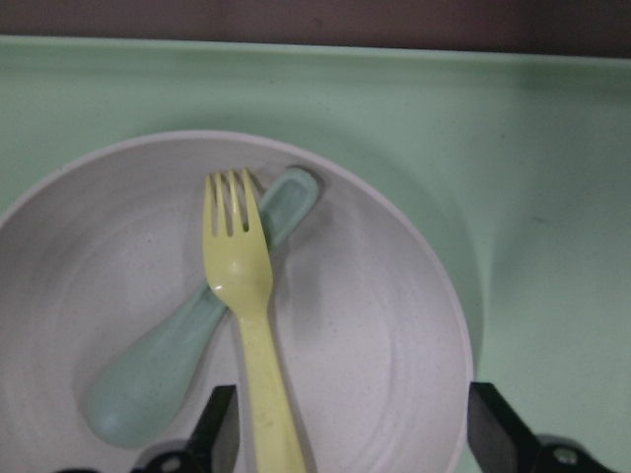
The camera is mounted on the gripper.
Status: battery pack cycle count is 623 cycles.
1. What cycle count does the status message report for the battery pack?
The battery pack cycle count is 623 cycles.
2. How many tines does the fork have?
Four tines
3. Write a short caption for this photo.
Yellow fork and green spoon on a plate
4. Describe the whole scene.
A pale round plate sits on a light green surface with a raised edge. A yellow fork lies across a grey-green spoon on the plate. Dark gripper fingers show at the bottom of the view.
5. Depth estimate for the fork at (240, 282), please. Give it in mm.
176 millimeters.
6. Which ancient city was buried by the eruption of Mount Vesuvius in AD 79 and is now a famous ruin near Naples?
Pompeii was buried by the eruption of Mount Vesuvius in AD 79.
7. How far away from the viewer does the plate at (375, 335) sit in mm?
195 millimeters.
